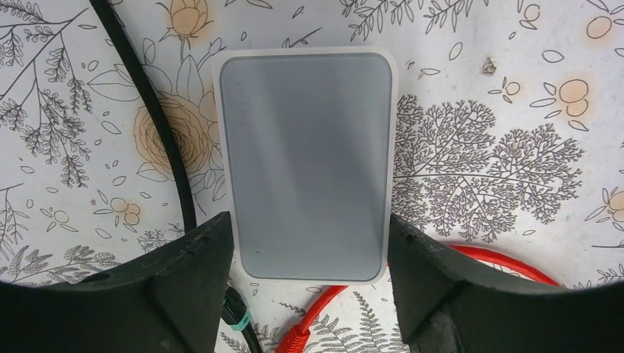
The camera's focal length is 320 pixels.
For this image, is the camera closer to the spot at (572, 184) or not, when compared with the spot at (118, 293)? No.
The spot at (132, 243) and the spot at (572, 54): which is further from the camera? The spot at (132, 243).
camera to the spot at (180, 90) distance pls 0.144 m.
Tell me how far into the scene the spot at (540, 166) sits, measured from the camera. 0.143 m.
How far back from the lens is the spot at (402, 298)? 0.120 m.
